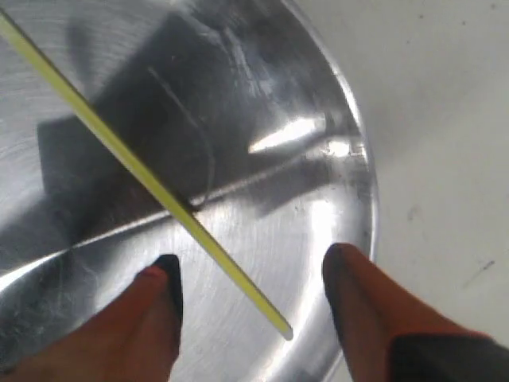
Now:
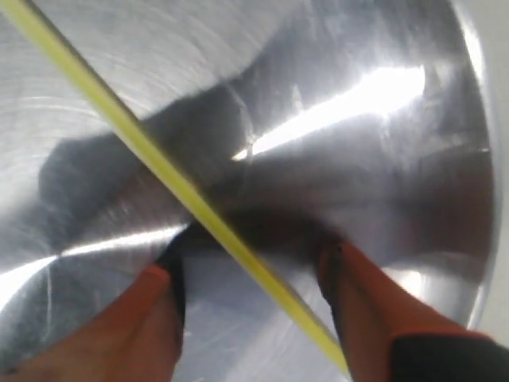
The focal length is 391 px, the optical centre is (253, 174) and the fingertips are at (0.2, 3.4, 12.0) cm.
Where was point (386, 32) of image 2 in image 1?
[300, 91]
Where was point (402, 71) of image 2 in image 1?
[312, 116]
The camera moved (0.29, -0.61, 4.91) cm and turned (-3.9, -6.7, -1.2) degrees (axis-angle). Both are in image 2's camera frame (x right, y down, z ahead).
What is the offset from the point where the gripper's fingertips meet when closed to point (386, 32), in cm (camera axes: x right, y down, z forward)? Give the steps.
Same point in image 1: (300, 91)
Lens distortion: small
Corrected for the turn = (300, 91) rotated by (3.9, 6.7, 1.2) degrees = (351, 62)
Disparity in x = 351 - 386 = -35 px
Pixels from centre = 351 - 253 = 98 px
Depth = (focal length * move right - pixels from centre * move ahead) / disparity = (391 * 0.29 - 98 * 4.91) / (-35) = (113.39 - 481.18) / (-35) = -367.79 / (-35) = 10.5 cm
Right of the camera = (x - centre x) * depth / focal length = (386 - 253) * 10.5 / 391 = 3.6 cm
Down from the camera = (y - centre y) * depth / focal length = (32 - 174) * 10.5 / 391 = -3.8 cm
Offset = (right, down, depth) - fingertips = (3.6, -3.8, 10.5) - (0.2, 3.4, 12.0) = (3.4, -7.2, -1.5) cm
Is that point where the fingertips would close? no
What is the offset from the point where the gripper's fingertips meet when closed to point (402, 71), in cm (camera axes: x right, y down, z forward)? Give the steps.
Same point in image 1: (312, 116)
Lens distortion: small
Corrected for the turn = (312, 116) rotated by (3.9, 6.7, 1.2) degrees = (362, 88)
Disparity in x = 362 - 402 = -40 px
Pixels from centre = 362 - 253 = 109 px
Depth = (focal length * move right - pixels from centre * move ahead) / disparity = (391 * 0.29 - 109 * 4.91) / (-40) = (113.39 - 535.19) / (-40) = -421.8 / (-40) = 10.5 cm
Right of the camera = (x - centre x) * depth / focal length = (402 - 253) * 10.5 / 391 = 4.0 cm
Down from the camera = (y - centre y) * depth / focal length = (71 - 174) * 10.5 / 391 = -2.8 cm
Offset = (right, down, depth) - fingertips = (4.0, -2.8, 10.5) - (0.2, 3.4, 12.0) = (3.8, -6.2, -1.5) cm
Is that point where the fingertips would close? no
